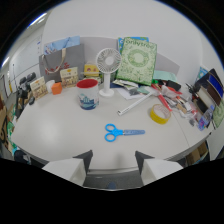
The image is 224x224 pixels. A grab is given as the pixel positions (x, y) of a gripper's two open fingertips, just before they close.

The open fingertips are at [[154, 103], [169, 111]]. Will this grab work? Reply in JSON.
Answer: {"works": false, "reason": "misses"}

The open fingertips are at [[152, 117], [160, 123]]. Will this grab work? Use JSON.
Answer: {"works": false, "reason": "too_narrow"}

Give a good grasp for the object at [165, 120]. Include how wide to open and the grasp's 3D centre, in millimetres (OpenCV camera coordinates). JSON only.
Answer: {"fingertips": [[162, 115], [171, 118]], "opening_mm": 45, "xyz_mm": [232, 18, 314]}

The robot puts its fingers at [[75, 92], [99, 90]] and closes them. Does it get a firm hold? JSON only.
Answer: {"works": true}

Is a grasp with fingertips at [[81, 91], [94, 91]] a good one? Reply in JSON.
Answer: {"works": false, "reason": "too_narrow"}

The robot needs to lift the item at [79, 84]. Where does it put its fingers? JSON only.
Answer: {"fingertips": [[76, 91], [99, 89]]}

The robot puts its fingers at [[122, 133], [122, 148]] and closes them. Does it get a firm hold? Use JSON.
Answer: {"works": false, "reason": "finger_hits_object"}

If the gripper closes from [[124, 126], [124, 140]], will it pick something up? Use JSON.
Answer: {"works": true}

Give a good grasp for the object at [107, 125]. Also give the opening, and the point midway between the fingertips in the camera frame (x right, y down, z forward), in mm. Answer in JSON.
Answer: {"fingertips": [[125, 127], [126, 138]], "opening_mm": 39, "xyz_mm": [42, 63, 262]}

